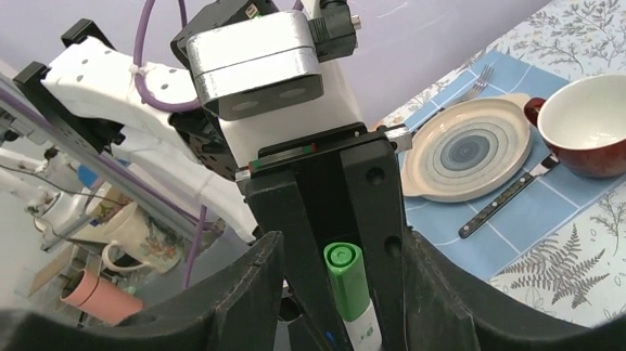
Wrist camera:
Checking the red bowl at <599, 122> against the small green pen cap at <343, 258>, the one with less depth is the small green pen cap.
